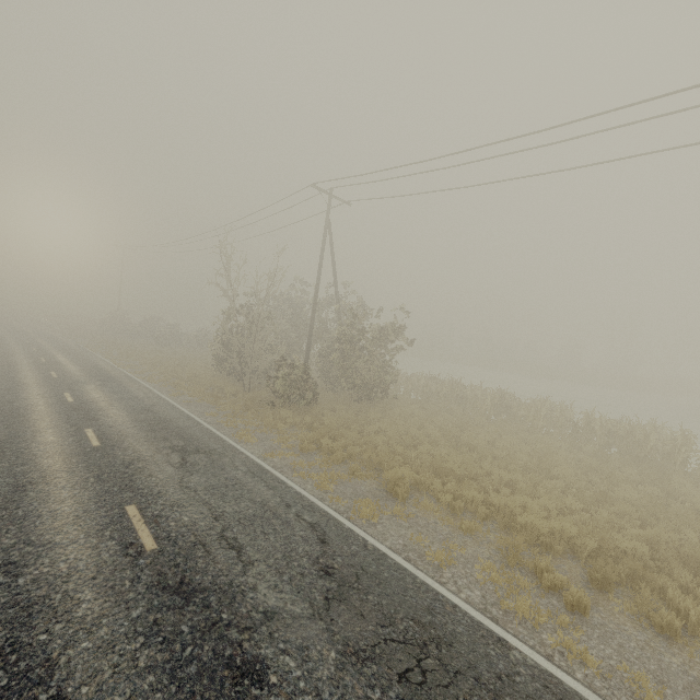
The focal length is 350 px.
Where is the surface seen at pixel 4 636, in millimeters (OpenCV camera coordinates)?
(-4398, 3645, 4461)

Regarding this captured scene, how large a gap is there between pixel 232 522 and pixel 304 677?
11.8 ft

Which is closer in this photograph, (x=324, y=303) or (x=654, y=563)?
(x=654, y=563)

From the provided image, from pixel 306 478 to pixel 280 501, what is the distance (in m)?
1.85

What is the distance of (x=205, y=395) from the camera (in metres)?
18.9

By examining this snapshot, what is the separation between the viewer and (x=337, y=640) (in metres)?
4.82

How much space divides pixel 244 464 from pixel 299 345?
16594 mm

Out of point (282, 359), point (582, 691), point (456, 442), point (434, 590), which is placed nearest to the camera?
point (582, 691)

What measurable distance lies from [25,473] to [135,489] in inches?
114

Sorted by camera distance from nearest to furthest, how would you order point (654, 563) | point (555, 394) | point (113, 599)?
point (113, 599) → point (654, 563) → point (555, 394)

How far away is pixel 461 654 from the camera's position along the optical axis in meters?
4.84

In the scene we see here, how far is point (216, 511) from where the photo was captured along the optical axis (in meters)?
7.64

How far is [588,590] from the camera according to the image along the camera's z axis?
6.67 metres

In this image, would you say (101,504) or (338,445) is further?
(338,445)

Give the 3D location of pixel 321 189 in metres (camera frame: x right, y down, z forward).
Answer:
(-1.63, -9.00, 19.66)

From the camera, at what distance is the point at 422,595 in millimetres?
5887

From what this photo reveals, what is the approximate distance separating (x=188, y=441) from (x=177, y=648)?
308 inches

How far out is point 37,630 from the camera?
4562mm

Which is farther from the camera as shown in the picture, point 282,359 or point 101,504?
point 282,359

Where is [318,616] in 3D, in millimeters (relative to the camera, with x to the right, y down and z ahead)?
(-462, 3944, 5184)

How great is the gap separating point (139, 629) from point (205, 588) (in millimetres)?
959

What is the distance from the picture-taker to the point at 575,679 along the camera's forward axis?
4.71 meters
